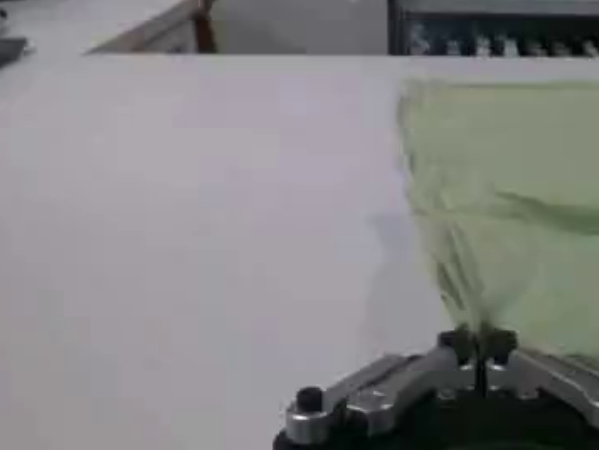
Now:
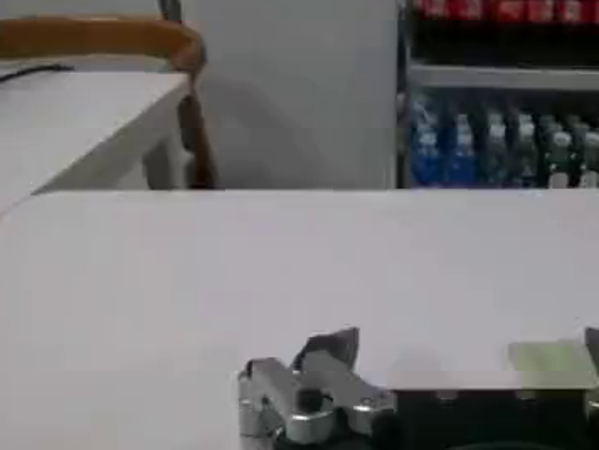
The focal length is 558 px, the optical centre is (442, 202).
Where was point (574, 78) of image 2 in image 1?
[552, 2]
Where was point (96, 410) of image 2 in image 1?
[134, 145]
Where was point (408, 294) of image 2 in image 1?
[347, 104]
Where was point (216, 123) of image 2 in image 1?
hidden
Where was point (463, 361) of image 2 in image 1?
[374, 132]
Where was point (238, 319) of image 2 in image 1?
[226, 112]
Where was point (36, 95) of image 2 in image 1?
[76, 0]
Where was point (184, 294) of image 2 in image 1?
[191, 101]
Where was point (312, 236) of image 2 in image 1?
[285, 77]
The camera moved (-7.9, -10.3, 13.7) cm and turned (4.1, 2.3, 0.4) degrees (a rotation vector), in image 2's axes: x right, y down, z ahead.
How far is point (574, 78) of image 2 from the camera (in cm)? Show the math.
Same point in image 1: (552, 2)
Lens distortion: small
Without the rotation = (552, 2) rotated by (-4.1, -2.3, -0.4) degrees = (525, 47)
Shift in x = 525 - 574 = -49 px
Pixels from centre = 525 - 442 = 83 px
Depth = (focal length × move right - pixels from centre × move ahead) / shift = (558 × (-7.9) - 83 × 13.7) / (-49) = (-4408.2 - 1137.1) / (-49) = -5545.3 / (-49) = 113.2 cm
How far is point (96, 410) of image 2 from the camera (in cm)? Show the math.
Same point in image 1: (134, 145)
Lens distortion: small
Without the rotation = (134, 145) rotated by (-4.1, -2.3, -0.4) degrees = (105, 187)
Shift in y = 187 - 410 = -223 px
Pixels from centre = 187 - 202 = -15 px
Depth = (focal length × move down - pixels from centre × move ahead) / shift = (558 × (-10.3) - (-15) × 13.7) / (-223) = (-5747.4 - (-205.5)) / (-223) = -5541.9 / (-223) = 24.9 cm
